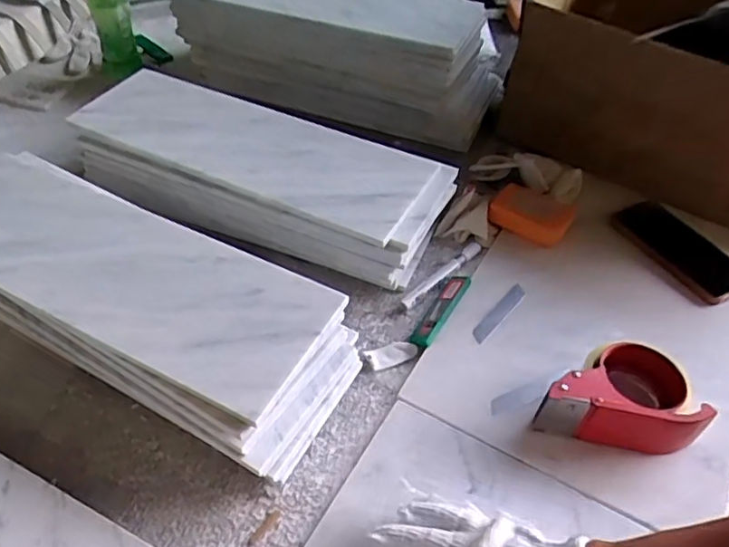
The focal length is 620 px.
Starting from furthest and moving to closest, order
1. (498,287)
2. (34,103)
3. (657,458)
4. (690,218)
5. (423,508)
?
(34,103), (690,218), (498,287), (657,458), (423,508)

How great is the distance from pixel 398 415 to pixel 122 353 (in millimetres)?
271

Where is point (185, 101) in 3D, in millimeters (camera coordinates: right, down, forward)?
(-246, -236, 831)

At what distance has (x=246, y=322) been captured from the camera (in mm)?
553

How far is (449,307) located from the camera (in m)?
0.701

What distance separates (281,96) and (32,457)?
0.685m

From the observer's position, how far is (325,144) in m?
0.783

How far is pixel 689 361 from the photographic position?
683mm

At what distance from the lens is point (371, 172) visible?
738 millimetres

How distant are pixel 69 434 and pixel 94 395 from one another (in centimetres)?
4.4

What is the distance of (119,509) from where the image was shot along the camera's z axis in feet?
1.801

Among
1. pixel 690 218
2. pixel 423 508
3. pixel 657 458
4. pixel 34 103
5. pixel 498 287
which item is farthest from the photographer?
pixel 34 103

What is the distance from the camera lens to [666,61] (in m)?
0.767

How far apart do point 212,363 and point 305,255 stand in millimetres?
259

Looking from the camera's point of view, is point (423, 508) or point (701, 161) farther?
point (701, 161)

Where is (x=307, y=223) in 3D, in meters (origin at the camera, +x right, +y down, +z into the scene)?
(-0.065, -0.057, 0.694)

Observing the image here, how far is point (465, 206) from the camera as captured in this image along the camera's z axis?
786mm

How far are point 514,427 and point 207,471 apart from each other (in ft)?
0.977

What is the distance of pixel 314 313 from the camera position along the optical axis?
560 mm

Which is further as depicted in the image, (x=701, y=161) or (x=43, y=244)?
(x=701, y=161)

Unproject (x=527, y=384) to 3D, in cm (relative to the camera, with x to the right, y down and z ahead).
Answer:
(16.5, 11.3, 63.7)

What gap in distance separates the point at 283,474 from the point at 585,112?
60.3cm

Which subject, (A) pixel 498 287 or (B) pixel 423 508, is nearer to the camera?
(B) pixel 423 508
